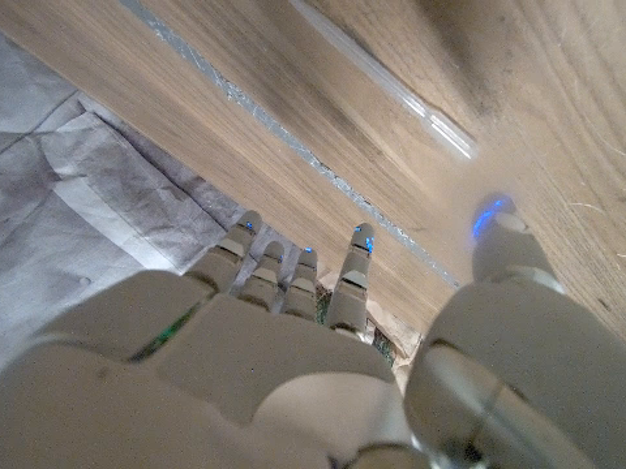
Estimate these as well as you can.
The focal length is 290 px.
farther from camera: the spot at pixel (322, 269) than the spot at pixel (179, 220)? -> yes
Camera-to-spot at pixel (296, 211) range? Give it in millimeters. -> 412
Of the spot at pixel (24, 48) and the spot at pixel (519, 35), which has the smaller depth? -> spot at pixel (519, 35)
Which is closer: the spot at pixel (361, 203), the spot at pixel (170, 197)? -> spot at pixel (361, 203)
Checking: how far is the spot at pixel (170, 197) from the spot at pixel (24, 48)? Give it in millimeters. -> 238
